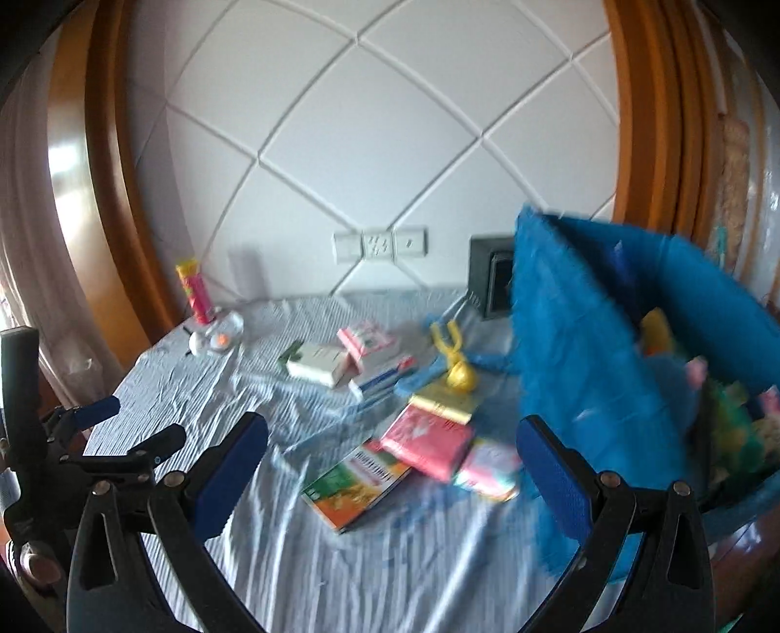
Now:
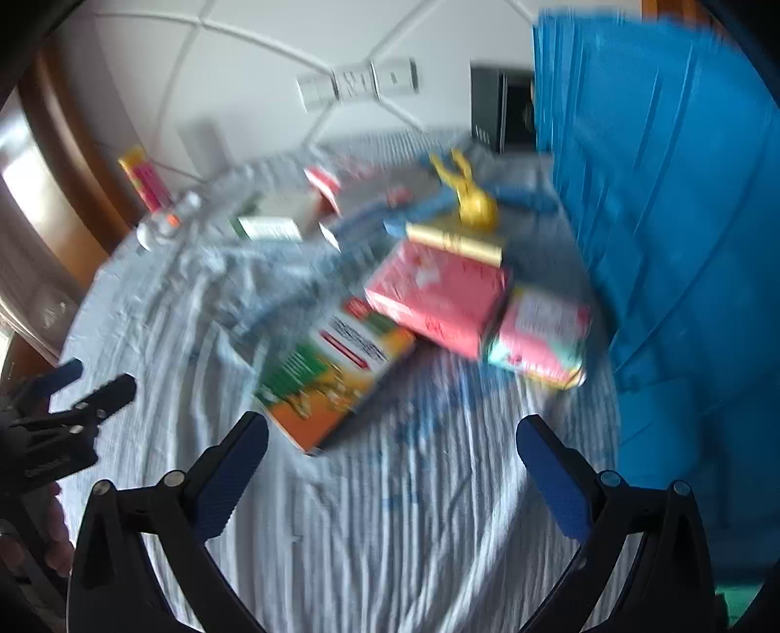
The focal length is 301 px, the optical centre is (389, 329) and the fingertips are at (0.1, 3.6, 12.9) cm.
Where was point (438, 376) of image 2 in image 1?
[423, 491]
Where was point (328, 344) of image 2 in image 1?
[355, 467]
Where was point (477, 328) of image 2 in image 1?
[449, 464]
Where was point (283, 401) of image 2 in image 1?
[323, 499]
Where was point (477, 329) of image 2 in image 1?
[449, 465]
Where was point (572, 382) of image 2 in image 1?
[509, 496]
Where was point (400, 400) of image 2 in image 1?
[398, 504]
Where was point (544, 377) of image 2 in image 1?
[489, 494]
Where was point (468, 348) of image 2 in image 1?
[443, 476]
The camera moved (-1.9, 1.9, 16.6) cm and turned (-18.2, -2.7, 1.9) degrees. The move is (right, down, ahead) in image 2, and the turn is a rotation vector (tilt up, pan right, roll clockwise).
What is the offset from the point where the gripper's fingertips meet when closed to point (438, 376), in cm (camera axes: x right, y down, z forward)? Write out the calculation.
Same point in image 1: (423, 491)
Lens distortion: too large to triangulate
Depth by eye ≈ 26.8 cm
Right of the camera = (x - centre x) × depth / focal length = (438 - 389) × 26.8 / 301 = 4.4 cm
Down from the camera = (y - centre y) × depth / focal length = (376 - 329) × 26.8 / 301 = 4.2 cm
Offset = (right, down, depth) - fingertips = (4.4, 4.2, 26.8) - (0.1, 3.6, 12.9) = (4.3, 0.6, 13.9) cm
If I closed now, would that point be between the fingertips? no
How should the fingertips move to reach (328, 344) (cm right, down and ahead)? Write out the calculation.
Same point in image 1: (355, 467)
Lens distortion: too large to triangulate
Depth by eye ≈ 27.7 cm
Right of the camera = (x - centre x) × depth / focal length = (328 - 389) × 27.7 / 301 = -5.6 cm
Down from the camera = (y - centre y) × depth / focal length = (344 - 329) × 27.7 / 301 = 1.4 cm
Offset = (right, down, depth) - fingertips = (-5.6, 1.4, 27.7) - (0.1, 3.6, 12.9) = (-5.7, -2.2, 14.8) cm
If I closed now, would that point be between the fingertips? no
